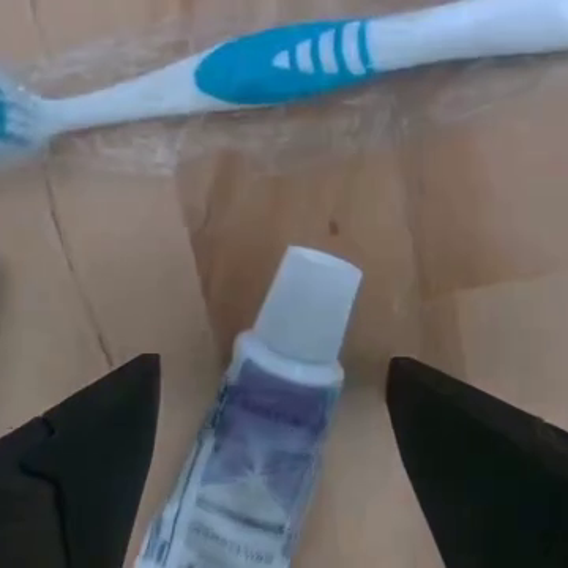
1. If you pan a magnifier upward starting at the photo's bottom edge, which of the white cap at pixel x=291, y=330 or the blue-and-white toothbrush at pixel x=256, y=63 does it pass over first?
the white cap
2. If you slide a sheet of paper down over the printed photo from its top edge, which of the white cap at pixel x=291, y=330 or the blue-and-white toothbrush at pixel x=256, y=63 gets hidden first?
the blue-and-white toothbrush
